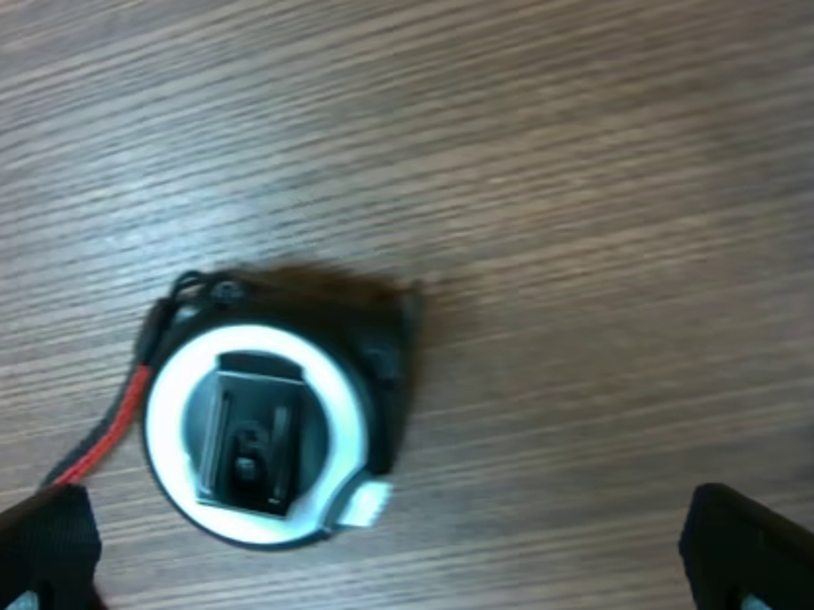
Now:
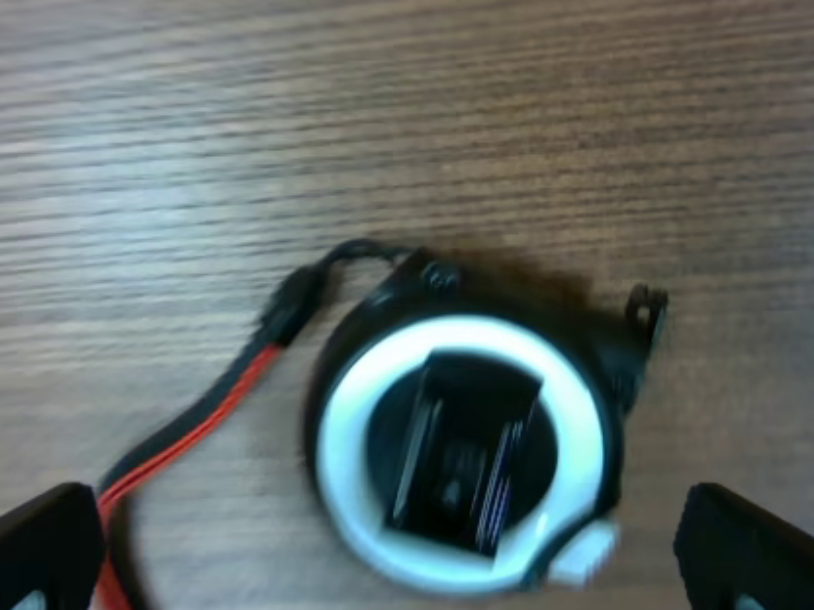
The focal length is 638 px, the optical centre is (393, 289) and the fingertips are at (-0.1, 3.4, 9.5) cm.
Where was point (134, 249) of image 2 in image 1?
[38, 301]
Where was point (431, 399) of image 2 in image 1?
[223, 394]
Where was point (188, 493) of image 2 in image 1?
[109, 497]
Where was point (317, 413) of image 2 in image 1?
[145, 416]
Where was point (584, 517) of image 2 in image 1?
[355, 476]
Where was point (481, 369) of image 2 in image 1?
[258, 365]
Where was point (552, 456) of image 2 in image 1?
[325, 428]
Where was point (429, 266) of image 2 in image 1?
[220, 286]
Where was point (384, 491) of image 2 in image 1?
[199, 473]
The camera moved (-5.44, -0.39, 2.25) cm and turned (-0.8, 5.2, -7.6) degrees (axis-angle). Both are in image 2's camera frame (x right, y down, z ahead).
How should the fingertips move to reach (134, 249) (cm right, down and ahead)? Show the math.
Same point in image 1: (38, 301)
Lens distortion: small
Without the rotation = (38, 301) rotated by (0.8, -5.2, 7.6) degrees = (-40, 239)
Shift in x = -40 - 134 = -174 px
Pixels from centre = -40 - 393 = -433 px
Depth = (focal length * move right - pixels from centre * move ahead) / shift = (638 * (-5.44) - (-433) * 2.25) / (-174) = (-3470.72 - (-974.25)) / (-174) = -2496.47 / (-174) = 14.3 cm
Right of the camera = (x - centre x) * depth / focal length = (134 - 393) * 14.3 / 638 = -5.8 cm
Down from the camera = (y - centre y) * depth / focal length = (249 - 289) * 14.3 / 638 = -0.9 cm
Offset = (right, down, depth) - fingertips = (-5.8, -0.9, 14.3) - (-0.1, 3.4, 9.5) = (-5.7, -4.3, 4.8) cm
Between the fingers? no
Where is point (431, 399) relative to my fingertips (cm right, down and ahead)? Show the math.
Same point in image 1: (223, 394)
Lens distortion: small
Without the rotation = (223, 394) rotated by (0.8, -5.2, 7.6) degrees = (148, 360)
Shift in x = 148 - 431 = -283 px
Pixels from centre = 148 - 393 = -245 px
Depth = (focal length * move right - pixels from centre * move ahead) / shift = (638 * (-5.44) - (-245) * 2.25) / (-283) = (-3470.72 - (-551.25)) / (-283) = -2919.47 / (-283) = 10.3 cm
Right of the camera = (x - centre x) * depth / focal length = (431 - 393) * 10.3 / 638 = 0.6 cm
Down from the camera = (y - centre y) * depth / focal length = (399 - 289) * 10.3 / 638 = 1.8 cm
Offset = (right, down, depth) - fingertips = (0.6, 1.8, 10.3) - (-0.1, 3.4, 9.5) = (0.7, -1.6, 0.8) cm
Between the fingers? maybe
